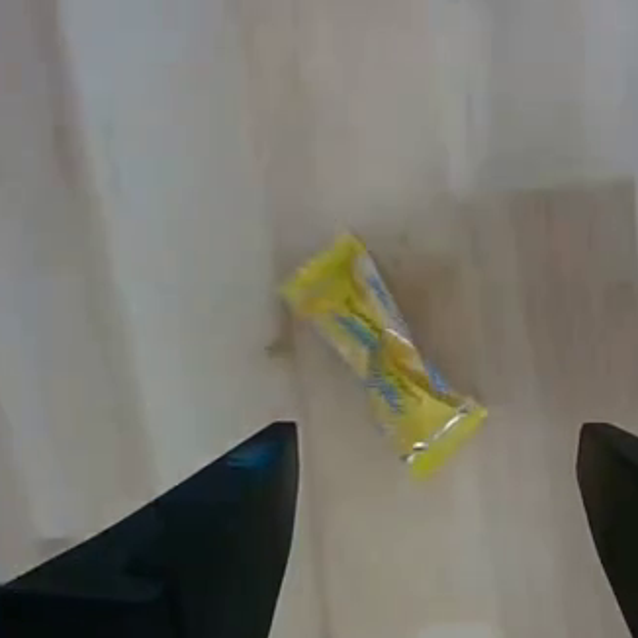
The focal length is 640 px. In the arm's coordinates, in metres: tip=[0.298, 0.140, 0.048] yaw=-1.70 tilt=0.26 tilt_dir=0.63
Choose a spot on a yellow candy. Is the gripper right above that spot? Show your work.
Yellow candy: pixel (382, 361)
Going straight down, the gripper lands at: (476, 396)
Error right in the image ~ -0.021 m
Error up in the image ~ 0.009 m
Image right, in the arm's axes = (cos(yaw), sin(yaw)) = (cos(-1.70), sin(-1.70)) = (-0.129, -0.992)
Image up, in the arm's axes = (-sin(yaw), cos(yaw)) = (0.992, -0.129)
Move = error right * image right + error up * image up = -0.021 * (-0.129, -0.992) + 0.009 * (0.992, -0.129) = (0.012, 0.020) m
New position = tip + move = (0.298, 0.140) + (0.012, 0.020) = (0.310, 0.160) m
Length of the move = sqrt(0.012**2 + 0.020**2) = 0.023 m
Lined up (within 0.02 m)? 0.023 >= 0.02, so no
